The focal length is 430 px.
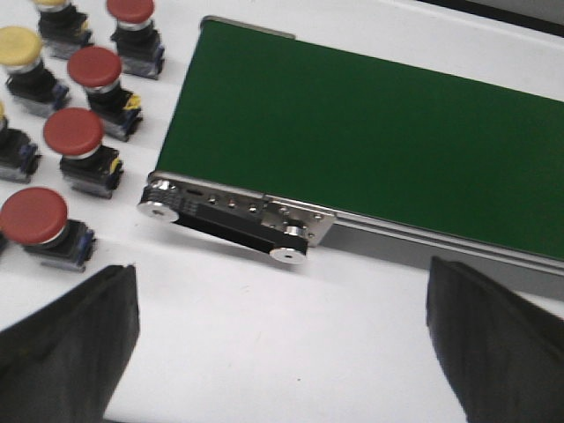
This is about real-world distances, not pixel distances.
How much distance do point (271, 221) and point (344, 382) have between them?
12.8 centimetres

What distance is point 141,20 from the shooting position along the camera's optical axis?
346 millimetres

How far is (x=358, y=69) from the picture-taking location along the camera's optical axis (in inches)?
14.11

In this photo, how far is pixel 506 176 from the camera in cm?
33.2

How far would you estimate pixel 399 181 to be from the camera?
1.036 ft

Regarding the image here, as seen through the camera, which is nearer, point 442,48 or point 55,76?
point 55,76

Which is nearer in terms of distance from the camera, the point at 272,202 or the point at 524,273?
the point at 272,202

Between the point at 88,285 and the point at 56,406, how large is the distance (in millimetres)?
23

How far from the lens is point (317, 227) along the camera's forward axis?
31.7cm

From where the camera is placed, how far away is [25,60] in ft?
1.020

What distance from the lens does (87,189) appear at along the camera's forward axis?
342mm

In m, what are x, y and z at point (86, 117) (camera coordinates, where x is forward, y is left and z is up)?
(0.294, 0.133, 0.050)

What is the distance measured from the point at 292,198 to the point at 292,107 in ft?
0.254

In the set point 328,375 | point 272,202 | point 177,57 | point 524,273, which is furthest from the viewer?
point 177,57

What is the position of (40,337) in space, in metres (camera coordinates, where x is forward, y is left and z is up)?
(0.067, 0.037, -0.022)

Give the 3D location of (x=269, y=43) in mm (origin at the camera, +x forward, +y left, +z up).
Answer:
(357, 11, 122)

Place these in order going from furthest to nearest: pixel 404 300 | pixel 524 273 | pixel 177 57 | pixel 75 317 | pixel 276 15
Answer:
pixel 276 15 > pixel 177 57 > pixel 524 273 > pixel 404 300 > pixel 75 317

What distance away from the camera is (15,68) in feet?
1.032

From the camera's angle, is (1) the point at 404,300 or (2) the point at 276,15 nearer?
(1) the point at 404,300

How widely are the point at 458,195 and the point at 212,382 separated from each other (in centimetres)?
22.1

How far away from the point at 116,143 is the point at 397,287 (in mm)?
265

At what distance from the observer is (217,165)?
0.985 feet

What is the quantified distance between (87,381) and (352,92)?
0.306 meters
